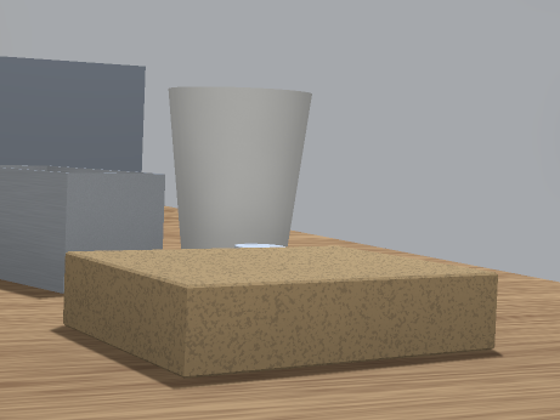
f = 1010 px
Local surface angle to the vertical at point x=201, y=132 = 7 degrees
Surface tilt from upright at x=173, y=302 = 0 degrees
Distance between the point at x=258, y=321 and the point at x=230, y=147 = 0.208 meters
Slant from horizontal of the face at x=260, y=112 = 83 degrees
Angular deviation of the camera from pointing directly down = 87 degrees
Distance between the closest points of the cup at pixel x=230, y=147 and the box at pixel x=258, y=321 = 0.085 meters
